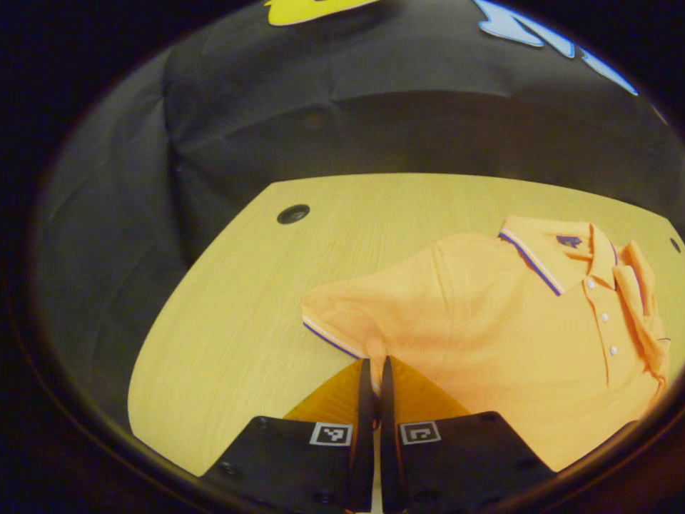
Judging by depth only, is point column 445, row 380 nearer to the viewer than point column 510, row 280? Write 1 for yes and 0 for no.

1

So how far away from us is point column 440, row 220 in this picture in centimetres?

28.9 centimeters

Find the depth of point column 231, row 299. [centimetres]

26.4 centimeters

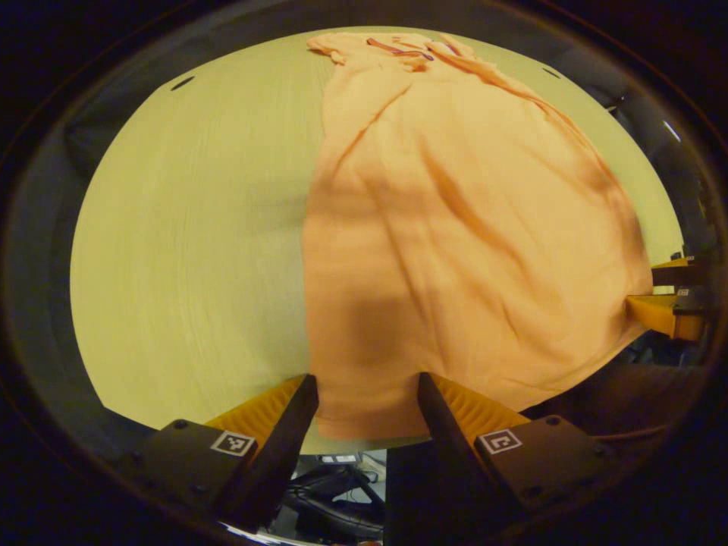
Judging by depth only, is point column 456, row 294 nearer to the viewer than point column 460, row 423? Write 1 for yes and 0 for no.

0

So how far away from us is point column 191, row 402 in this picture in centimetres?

11.4 centimeters

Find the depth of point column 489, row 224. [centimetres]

14.2 centimeters

